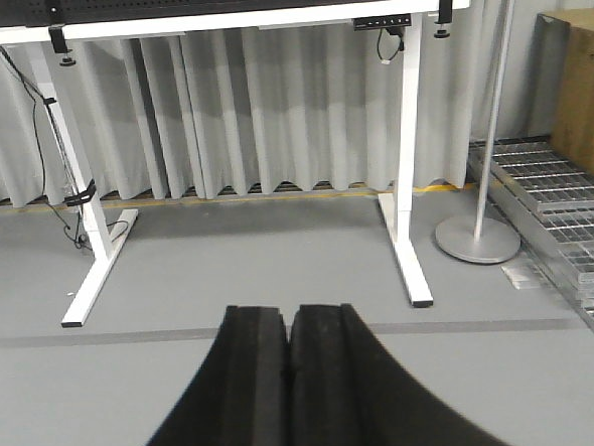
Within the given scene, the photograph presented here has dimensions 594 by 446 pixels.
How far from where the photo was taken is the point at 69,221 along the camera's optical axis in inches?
80.27

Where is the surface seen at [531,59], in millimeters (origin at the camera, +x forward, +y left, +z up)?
(2013, -941, 658)

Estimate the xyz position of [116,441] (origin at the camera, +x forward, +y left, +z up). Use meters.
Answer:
(1.154, 0.414, -0.500)

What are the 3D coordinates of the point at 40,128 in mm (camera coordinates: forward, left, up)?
(1970, 1021, 378)

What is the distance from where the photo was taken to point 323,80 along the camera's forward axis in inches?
74.56

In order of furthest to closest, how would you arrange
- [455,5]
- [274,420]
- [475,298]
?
[475,298]
[455,5]
[274,420]

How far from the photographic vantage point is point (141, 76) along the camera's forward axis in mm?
1866

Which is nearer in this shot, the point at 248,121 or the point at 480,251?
the point at 480,251

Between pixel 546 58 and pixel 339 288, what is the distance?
1300 millimetres

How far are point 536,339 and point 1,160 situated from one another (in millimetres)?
2041

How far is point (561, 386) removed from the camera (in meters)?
1.219

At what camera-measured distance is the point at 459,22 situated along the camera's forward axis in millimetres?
1760

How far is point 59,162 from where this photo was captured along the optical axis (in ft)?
6.732

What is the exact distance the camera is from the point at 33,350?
1421mm

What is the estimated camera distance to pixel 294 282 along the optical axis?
63.74 inches

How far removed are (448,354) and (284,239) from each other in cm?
73.9

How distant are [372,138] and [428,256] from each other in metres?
0.558

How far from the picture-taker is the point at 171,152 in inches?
78.49

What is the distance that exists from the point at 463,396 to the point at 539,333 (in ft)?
1.059

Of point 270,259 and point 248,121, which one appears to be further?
point 248,121

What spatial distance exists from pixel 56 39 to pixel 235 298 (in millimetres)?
861

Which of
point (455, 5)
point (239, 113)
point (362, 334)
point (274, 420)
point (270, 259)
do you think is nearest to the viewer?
point (274, 420)

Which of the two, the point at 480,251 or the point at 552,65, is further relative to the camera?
the point at 552,65
